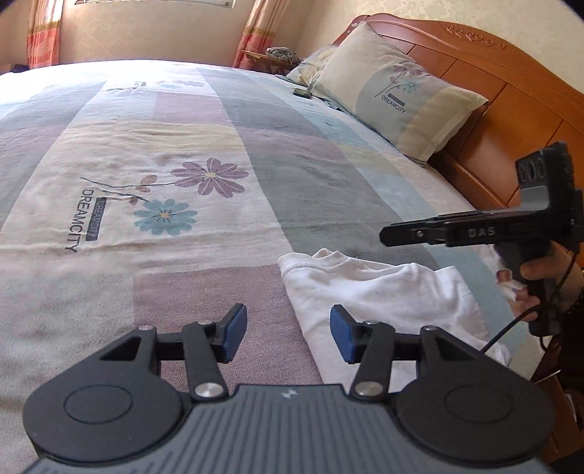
1. Depth reading at the pastel patchwork flower sheet near (183, 146)? Answer in a sentence.
The pastel patchwork flower sheet near (183, 146) appears at a camera distance of 397 millimetres.
2. how far away is the folded white cotton shirt near (383, 292) from the camera in this shot
Answer in a sentence.
Looking through the camera, the folded white cotton shirt near (383, 292) is about 256 millimetres away.
3. Can you tell how far the surface at (384, 182) is from the camera? Answer in a sentence.
Along the camera's viewing axis, the surface at (384, 182) is 543 millimetres out.
4. Between the pastel patchwork flower sheet near (183, 146) and the folded white cotton shirt near (383, 292), what's the distance? Answer in a sentence.
The 3D distance between the pastel patchwork flower sheet near (183, 146) and the folded white cotton shirt near (383, 292) comes to 365 millimetres.
5. how far away is the surface at (483, 94) from the camera in this shot
Answer in a sentence.
The estimated depth of the surface at (483, 94) from the camera is 678 millimetres.
6. What is the depth separation between the surface at (235, 253) and the surface at (415, 115), the farther of the two? Answer in a sentence.
The difference in camera distance, the surface at (415, 115) minus the surface at (235, 253), is 450 millimetres.
7. I'd like to know the distance between the surface at (296, 147) and the surface at (99, 75). Answer in a sentence.
A string stretched from the surface at (296, 147) to the surface at (99, 75) would measure 763 millimetres.
